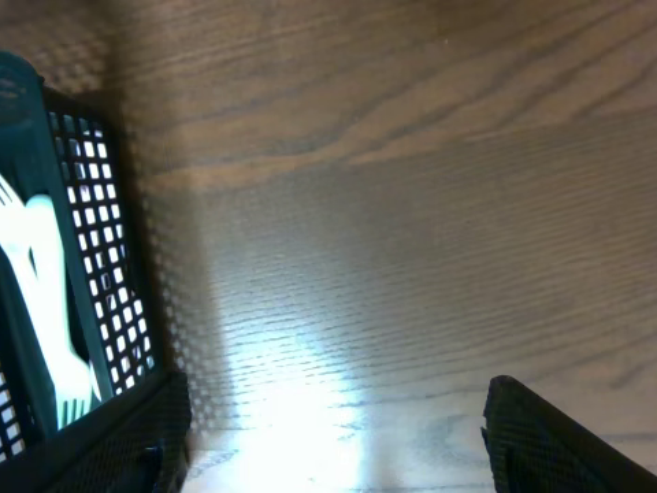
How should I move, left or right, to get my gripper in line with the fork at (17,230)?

The fork at (17,230)? left.

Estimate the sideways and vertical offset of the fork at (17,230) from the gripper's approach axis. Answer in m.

It's 0.209 m to the left and 0.040 m down in the gripper's frame.

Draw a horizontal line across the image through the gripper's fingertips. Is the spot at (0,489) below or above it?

The spot at (0,489) appears below the gripper's fingertips in the image.

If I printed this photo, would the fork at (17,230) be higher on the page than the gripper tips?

Yes.

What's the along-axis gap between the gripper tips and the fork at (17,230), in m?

The fork at (17,230) is 0.193 m ahead.

